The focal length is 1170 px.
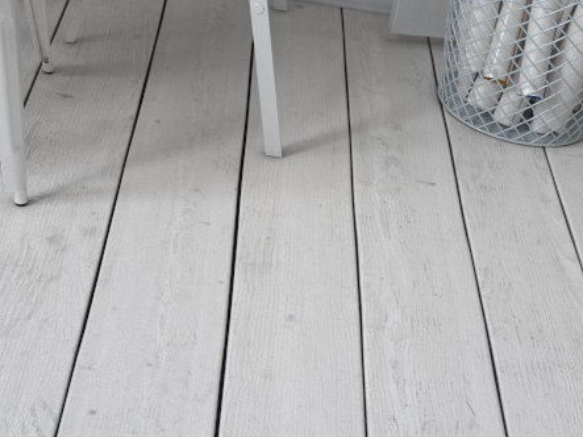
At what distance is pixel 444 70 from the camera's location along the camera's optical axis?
6.84 ft

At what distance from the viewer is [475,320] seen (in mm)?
1574

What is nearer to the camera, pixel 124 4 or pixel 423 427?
pixel 423 427

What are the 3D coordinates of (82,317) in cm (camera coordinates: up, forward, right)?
(-12, 146, -26)

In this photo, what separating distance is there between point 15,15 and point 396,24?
911 mm

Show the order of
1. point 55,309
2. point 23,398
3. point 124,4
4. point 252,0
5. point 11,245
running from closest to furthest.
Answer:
point 23,398
point 55,309
point 11,245
point 252,0
point 124,4

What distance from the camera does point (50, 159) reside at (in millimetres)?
1747

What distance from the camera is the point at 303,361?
1.45 meters

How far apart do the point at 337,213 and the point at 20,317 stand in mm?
512

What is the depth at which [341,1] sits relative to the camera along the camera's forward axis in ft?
7.81

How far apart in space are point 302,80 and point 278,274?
585mm

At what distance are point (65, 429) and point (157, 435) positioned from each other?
0.10m

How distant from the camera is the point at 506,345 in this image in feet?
5.05

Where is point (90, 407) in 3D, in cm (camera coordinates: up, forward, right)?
(-21, 134, -23)

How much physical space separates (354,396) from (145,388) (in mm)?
249

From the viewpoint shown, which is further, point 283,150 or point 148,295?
point 283,150

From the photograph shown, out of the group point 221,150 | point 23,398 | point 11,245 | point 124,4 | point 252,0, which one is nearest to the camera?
point 23,398

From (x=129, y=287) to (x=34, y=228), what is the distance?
0.57ft

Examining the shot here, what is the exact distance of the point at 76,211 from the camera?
165cm

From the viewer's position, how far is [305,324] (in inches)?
59.6

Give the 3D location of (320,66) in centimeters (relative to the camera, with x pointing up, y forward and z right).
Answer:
(28, 214, 5)

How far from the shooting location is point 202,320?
1490 millimetres

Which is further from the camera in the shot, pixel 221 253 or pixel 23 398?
pixel 221 253
